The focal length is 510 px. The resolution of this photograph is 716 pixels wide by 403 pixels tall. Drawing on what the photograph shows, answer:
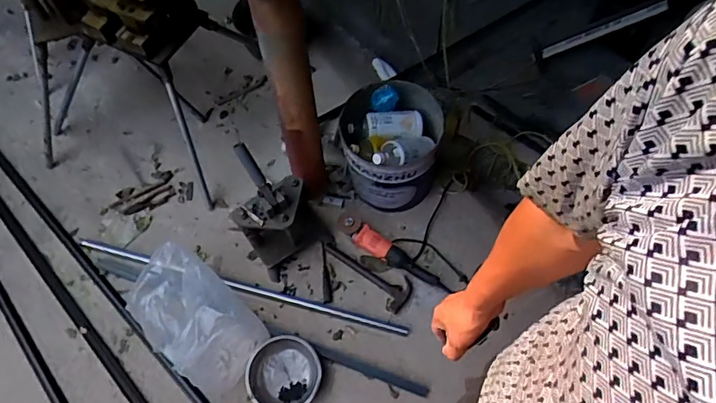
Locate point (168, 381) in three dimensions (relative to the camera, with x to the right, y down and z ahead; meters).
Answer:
(-0.529, 0.501, 1.415)

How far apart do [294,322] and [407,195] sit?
50.7cm

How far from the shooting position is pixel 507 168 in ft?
5.815

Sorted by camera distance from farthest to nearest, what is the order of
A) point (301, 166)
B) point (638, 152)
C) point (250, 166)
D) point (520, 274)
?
1. point (301, 166)
2. point (250, 166)
3. point (520, 274)
4. point (638, 152)

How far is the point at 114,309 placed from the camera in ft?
4.960

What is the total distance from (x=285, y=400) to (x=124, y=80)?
4.628ft

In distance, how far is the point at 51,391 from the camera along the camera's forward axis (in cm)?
137.6

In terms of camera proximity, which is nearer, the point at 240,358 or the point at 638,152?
the point at 638,152

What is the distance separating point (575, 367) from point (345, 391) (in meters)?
1.180

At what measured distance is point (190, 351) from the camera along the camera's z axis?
4.110ft

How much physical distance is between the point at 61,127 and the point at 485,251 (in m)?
1.507

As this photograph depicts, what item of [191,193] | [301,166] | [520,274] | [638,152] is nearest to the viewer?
[638,152]

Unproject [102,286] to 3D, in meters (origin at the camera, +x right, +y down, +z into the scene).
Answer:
(-0.781, 0.260, 1.548)

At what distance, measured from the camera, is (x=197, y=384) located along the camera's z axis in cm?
133.7

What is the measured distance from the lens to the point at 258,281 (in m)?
1.551

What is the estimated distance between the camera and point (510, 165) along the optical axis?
177.6cm

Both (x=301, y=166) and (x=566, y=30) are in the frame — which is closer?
(x=301, y=166)

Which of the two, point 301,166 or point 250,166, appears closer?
point 250,166

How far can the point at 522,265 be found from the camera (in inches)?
21.60

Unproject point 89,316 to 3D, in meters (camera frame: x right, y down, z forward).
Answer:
(-0.798, 0.341, 1.503)

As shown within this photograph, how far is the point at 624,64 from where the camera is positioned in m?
1.964

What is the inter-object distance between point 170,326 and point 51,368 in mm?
388

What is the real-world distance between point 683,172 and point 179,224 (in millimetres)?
1598
